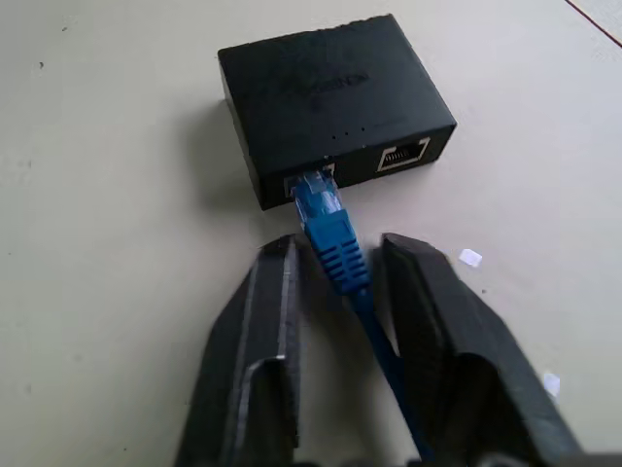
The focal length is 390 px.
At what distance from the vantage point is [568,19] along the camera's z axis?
150 mm

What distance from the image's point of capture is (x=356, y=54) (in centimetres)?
10.8

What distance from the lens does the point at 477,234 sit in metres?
0.11

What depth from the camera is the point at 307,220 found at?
8.9 cm

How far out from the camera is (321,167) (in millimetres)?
99

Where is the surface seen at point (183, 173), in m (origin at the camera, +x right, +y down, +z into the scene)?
(-0.037, -0.018, 0.115)

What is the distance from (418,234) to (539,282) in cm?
3.5

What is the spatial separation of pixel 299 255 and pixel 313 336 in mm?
23

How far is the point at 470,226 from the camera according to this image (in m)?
0.11

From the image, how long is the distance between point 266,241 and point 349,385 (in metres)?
0.04

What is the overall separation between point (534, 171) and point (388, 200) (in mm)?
47

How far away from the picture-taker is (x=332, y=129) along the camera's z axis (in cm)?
9.8

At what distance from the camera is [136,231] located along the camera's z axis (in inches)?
4.25

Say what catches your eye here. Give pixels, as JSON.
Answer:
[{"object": "blue cable", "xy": [336, 249]}]

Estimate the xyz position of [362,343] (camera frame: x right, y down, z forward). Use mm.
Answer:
(14, 28, 95)
